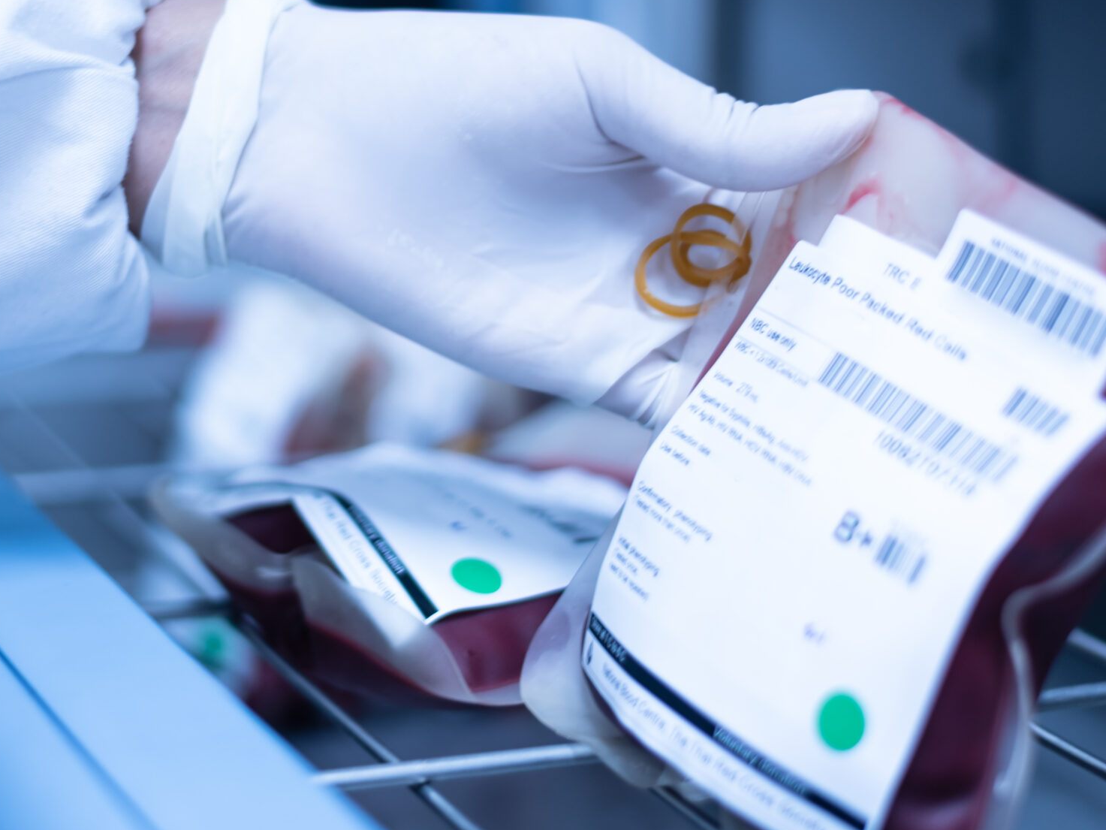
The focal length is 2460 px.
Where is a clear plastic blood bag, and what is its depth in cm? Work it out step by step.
Pixel: (856, 393)
Edge pixels: (706, 792), (1087, 215)
Size in pixels = √((1087 - 706)² + (792 - 215)²) = 691 px
True size ≈ 12.8 cm
Distance = focal length × true size / size in pixels = 2460 × 12.8 / 691 = 45.6 cm
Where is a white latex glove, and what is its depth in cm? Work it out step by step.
Pixel: (477, 180)
Edge pixels: (178, 140), (766, 221)
Size in pixels = √((766 - 178)² + (221 - 140)²) = 594 px
True size ≈ 14.3 cm
Distance = focal length × true size / size in pixels = 2460 × 14.3 / 594 = 59.2 cm
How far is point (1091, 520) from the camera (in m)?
0.441
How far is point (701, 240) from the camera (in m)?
0.565
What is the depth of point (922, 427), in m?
0.459
